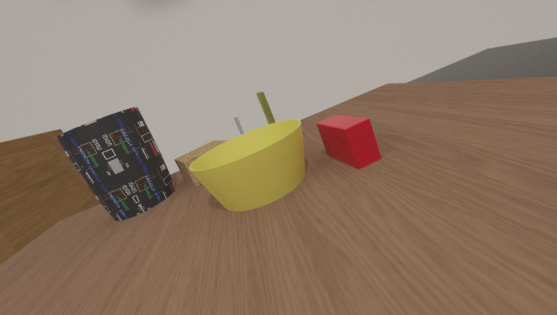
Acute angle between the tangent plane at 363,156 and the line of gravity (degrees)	0
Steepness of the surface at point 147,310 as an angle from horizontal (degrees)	0
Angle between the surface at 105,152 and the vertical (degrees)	1
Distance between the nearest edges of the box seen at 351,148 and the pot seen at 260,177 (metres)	0.026
